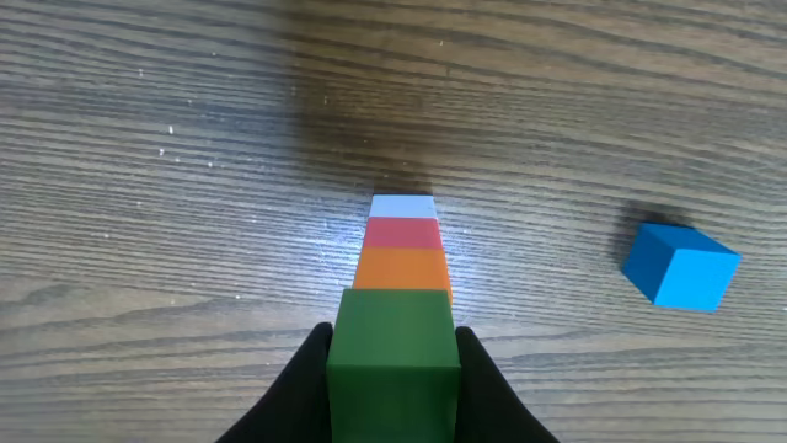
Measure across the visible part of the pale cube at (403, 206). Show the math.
True size ≈ 2.5 cm
Edges: (372, 205), (434, 207)
Size in the image = sqrt((434 - 372)^2 + (207 - 205)^2) = 62 px
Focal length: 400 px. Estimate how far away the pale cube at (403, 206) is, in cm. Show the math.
Distance from the camera = focal length * true size / size in the image = 400 * 2.5 / 62 = 16.1 cm
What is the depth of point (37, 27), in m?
0.15
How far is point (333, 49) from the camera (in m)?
0.15
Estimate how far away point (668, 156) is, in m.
0.16
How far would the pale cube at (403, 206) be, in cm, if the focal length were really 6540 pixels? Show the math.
Distance from the camera = focal length * true size / size in the image = 6540 * 2.5 / 62 = 263.7 cm
